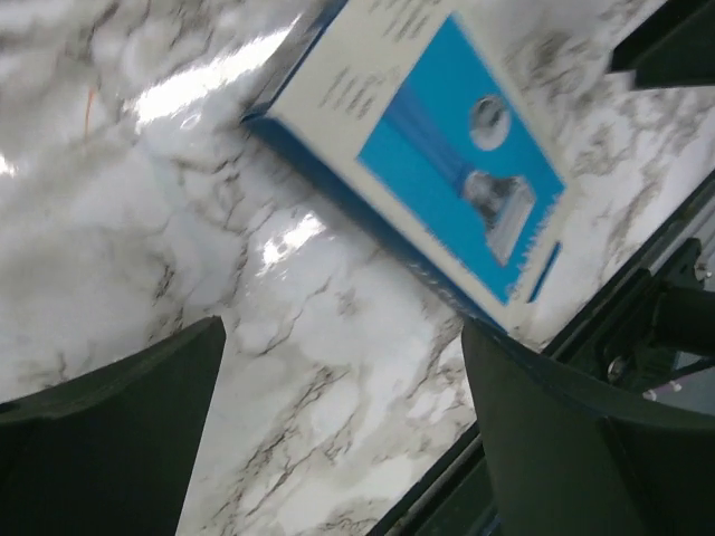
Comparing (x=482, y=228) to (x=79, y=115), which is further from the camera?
(x=482, y=228)

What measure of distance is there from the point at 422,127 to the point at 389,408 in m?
0.165

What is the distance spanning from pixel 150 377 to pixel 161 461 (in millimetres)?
22

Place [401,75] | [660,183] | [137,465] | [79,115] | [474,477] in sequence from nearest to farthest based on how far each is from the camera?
[137,465], [79,115], [401,75], [474,477], [660,183]

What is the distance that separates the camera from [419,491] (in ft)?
0.974

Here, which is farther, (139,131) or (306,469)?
(306,469)

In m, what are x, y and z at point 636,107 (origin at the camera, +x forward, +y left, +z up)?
(0.373, -0.238, 0.143)

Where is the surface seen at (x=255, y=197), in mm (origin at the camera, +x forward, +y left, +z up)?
(204, 49, 36)

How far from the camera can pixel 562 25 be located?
30.5cm

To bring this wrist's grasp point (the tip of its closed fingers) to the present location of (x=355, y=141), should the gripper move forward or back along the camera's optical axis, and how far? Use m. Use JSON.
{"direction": "forward", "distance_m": 0.038}

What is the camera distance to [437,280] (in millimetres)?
242

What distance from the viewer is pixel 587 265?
366mm

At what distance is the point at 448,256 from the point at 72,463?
18.5cm

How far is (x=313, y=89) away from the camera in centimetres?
17.2

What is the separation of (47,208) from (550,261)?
0.883ft

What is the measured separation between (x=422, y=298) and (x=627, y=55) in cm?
18.1

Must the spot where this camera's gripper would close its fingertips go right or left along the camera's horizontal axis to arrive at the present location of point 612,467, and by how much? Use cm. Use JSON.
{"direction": "right", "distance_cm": 4.2}

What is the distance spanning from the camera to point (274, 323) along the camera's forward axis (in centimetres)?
21.9

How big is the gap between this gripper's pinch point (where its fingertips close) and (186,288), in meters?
0.084

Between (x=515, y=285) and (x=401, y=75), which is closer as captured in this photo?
(x=401, y=75)

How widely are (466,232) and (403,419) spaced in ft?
0.413

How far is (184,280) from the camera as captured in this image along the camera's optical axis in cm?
19.2

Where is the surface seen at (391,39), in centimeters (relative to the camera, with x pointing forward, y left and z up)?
(19.0, -1.4, 10.2)

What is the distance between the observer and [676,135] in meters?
0.419

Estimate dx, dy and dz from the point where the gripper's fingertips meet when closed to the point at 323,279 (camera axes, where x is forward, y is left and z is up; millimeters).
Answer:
(81, 13, 15)

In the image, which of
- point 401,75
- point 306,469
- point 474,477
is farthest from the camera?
point 474,477

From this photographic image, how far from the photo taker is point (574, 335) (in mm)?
372
